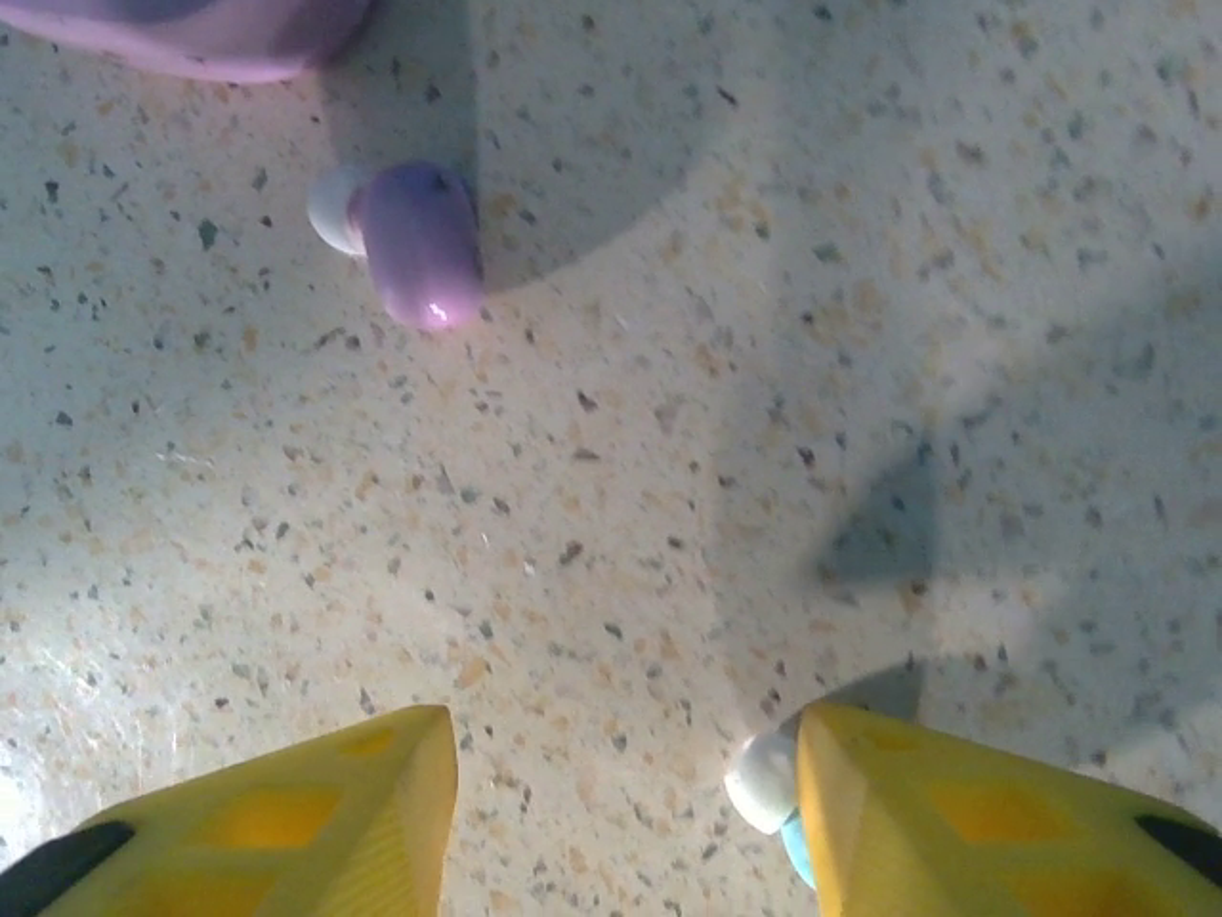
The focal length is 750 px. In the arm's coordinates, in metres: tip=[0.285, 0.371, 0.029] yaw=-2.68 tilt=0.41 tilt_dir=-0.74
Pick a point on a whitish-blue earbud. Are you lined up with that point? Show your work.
Whitish-blue earbud: pixel (764, 782)
Where the gripper would land: (641, 694)
Gap right in the image ≈ 0.017 m
Gap up in the image ≈ -0.012 m
Image right, in the arm's axes = (cos(yaw), sin(yaw)) = (cos(-2.68), sin(-2.68)) = (-0.895, -0.445)
Image up, in the arm's axes = (-sin(yaw), cos(yaw)) = (0.445, -0.895)
Move = gap right × image right + gap up × image up = 0.017 × (-0.895, -0.445) + (-0.012) × (0.445, -0.895) = (-0.021, 0.003) m
Target = tip + move = (0.285, 0.371) + (-0.021, 0.003) = (0.264, 0.374) m
Length of the move = √((-0.021)² + 0.003²) = 0.021 m
Lined up (within 0.02 m)? 0.021 ≥ 0.02, so no
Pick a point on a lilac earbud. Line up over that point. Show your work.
Lilac earbud: pixel (415, 239)
Where the gripper would land: (641, 694)
Gap right in the image ≈ -0.026 m
Gap up in the image ≈ 0.063 m
Image right, in the arm's axes = (cos(yaw), sin(yaw)) = (cos(-2.68), sin(-2.68)) = (-0.895, -0.445)
Image up, in the arm's axes = (-sin(yaw), cos(yaw)) = (0.445, -0.895)
Move = gap right × image right + gap up × image up = -0.026 × (-0.895, -0.445) + 0.063 × (0.445, -0.895) = (0.051, -0.045) m
Target = tip + move = (0.285, 0.371) + (0.051, -0.045) = (0.336, 0.326) m
Length of the move = √(0.051² + (-0.045)²) = 0.068 m
Lined up before the move (within 0.02 m)? 0.068 ≥ 0.02, so no
